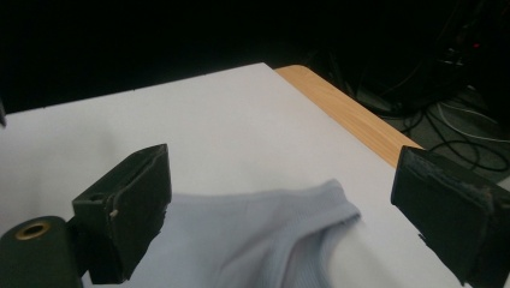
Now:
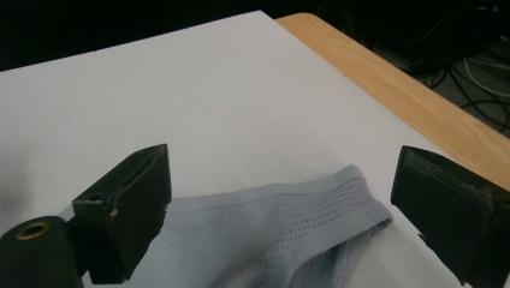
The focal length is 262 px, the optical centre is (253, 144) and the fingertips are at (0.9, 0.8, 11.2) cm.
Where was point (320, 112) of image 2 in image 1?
[310, 142]
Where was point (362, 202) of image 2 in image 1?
[340, 203]
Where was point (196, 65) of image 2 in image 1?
[214, 104]
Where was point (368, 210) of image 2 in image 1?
[344, 208]
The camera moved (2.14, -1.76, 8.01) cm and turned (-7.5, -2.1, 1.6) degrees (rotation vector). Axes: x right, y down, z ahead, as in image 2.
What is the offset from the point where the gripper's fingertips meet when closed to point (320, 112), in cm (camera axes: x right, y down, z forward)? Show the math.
Same point in image 1: (310, 142)
Lens distortion: small
Without the rotation = (310, 142) rotated by (7.5, 2.1, -1.6) degrees = (320, 106)
Disparity in y = 106 − 112 = -6 px, too small to triangulate
Estimated depth ≈ 26.7 cm
Right of the camera = (x − centre x) × depth / focal length = (320 − 253) × 26.7 / 262 = 6.8 cm
Down from the camera = (y − centre y) × depth / focal length = (112 − 144) × 26.7 / 262 = -3.3 cm
Offset = (right, down, depth) − fingertips = (6.8, -3.3, 26.7) − (0.9, 0.8, 11.2) = (5.9, -4.1, 15.5) cm
Between the fingers? no
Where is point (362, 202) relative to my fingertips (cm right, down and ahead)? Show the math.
Same point in image 1: (340, 203)
Lens distortion: small
Without the rotation = (340, 203) rotated by (7.5, 2.1, -1.6) degrees = (350, 166)
Disparity in y = 166 − 202 = -36 px
Pixels from centre = 166 − 144 = 22 px
Depth = (focal length × move down − pixels from centre × move ahead) / disparity = (262 × (-1.76) − 22 × 8.01) / (-36) = (-461.12 − 176.22) / (-36) = -637.34 / (-36) = 17.7 cm
Right of the camera = (x − centre x) × depth / focal length = (362 − 253) × 17.7 / 262 = 7.4 cm
Down from the camera = (y − centre y) × depth / focal length = (202 − 144) × 17.7 / 262 = 3.9 cm
Offset = (right, down, depth) − fingertips = (7.4, 3.9, 17.7) − (0.9, 0.8, 11.2) = (6.5, 3.1, 6.5) cm
Between the fingers? no
